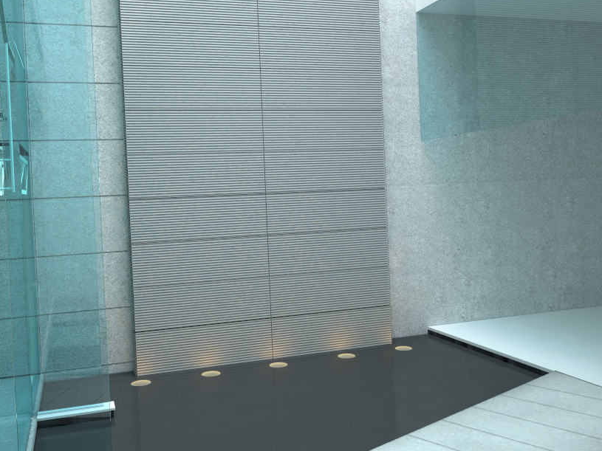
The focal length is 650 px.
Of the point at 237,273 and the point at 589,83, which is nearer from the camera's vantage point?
the point at 589,83

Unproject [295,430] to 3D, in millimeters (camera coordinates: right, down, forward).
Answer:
(-27, 1068, 3447)

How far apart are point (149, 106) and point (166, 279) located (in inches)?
48.2

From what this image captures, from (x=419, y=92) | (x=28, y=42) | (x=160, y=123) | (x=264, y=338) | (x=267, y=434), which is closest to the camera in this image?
(x=28, y=42)

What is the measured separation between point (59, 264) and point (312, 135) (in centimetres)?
259

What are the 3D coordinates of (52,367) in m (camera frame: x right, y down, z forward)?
(-1.06, 0.61, 2.80)

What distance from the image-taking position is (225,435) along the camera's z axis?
341 cm

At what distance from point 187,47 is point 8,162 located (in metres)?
2.20

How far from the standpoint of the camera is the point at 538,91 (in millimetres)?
4100

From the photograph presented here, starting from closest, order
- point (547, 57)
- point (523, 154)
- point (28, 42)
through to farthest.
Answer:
1. point (28, 42)
2. point (547, 57)
3. point (523, 154)

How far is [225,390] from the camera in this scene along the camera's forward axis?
419 centimetres

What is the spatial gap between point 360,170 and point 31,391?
3044 millimetres

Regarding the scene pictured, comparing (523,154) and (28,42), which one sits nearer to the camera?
(28,42)

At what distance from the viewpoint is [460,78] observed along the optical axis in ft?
16.1

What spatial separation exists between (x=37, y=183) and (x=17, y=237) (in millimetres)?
240

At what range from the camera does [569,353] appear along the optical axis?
4.54 meters

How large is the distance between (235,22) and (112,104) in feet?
3.52

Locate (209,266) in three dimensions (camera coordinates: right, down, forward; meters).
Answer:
(-0.66, 0.29, 4.75)

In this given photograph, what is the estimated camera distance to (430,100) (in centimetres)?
532

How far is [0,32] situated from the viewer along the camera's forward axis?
106 inches

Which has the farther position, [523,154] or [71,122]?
[523,154]

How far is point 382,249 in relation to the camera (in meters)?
5.20

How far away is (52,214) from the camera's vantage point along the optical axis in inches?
109
